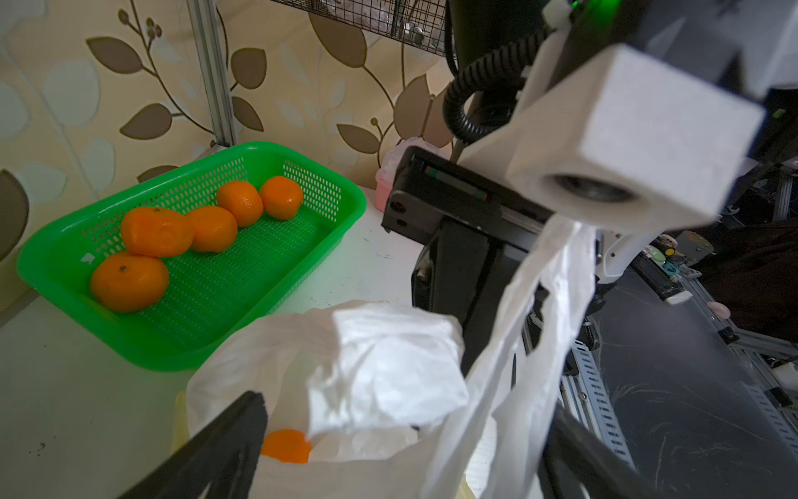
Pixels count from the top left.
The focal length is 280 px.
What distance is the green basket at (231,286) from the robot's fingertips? approx 0.417 m
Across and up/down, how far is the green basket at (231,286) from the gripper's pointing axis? Move the gripper 0.255 m to the left and 0.153 m down.
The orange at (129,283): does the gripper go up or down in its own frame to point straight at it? To aim directly at the orange at (129,283), the end effector must shift, in its own frame, down.
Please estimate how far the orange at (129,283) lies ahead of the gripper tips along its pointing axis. That'd be 0.226 m.
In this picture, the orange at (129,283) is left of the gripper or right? Looks like left.
